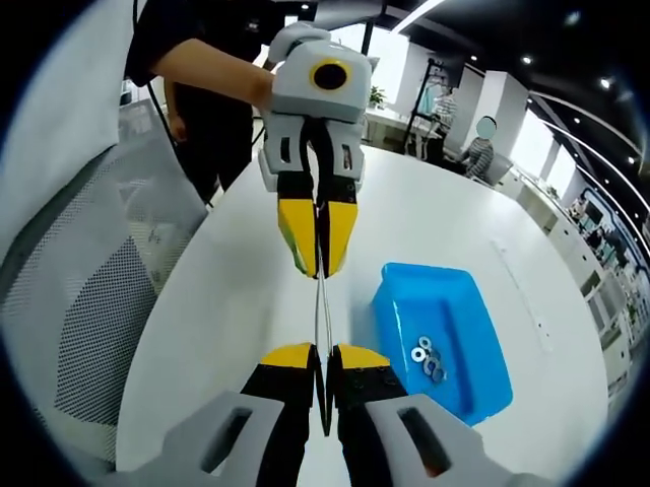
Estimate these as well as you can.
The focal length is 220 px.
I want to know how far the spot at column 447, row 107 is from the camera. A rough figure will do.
The spot at column 447, row 107 sits about 1.48m away.
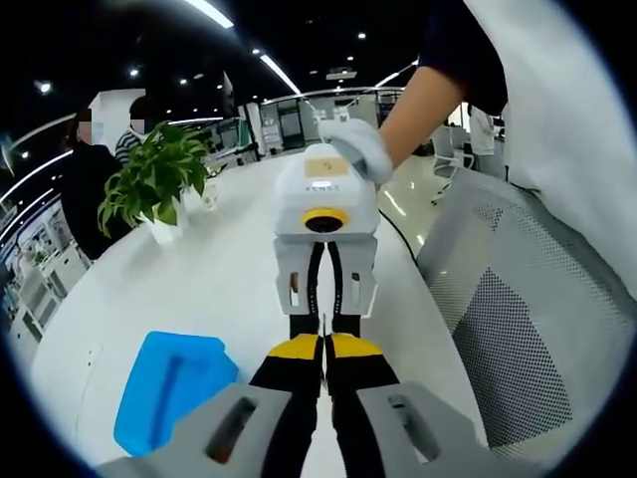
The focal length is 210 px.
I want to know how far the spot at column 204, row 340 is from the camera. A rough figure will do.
The spot at column 204, row 340 sits about 0.17m away.
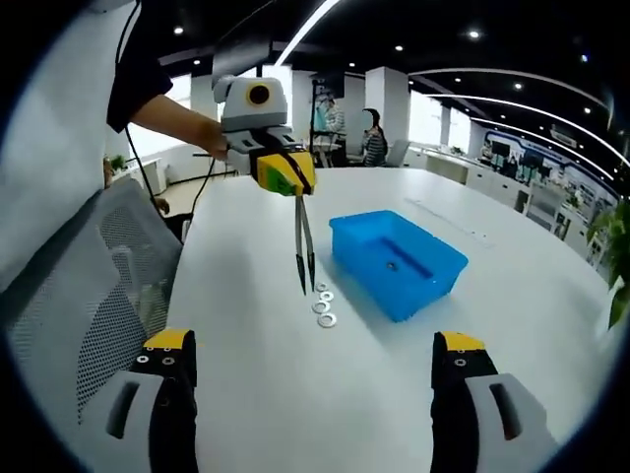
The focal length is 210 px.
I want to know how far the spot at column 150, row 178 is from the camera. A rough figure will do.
The spot at column 150, row 178 sits about 2.91m away.
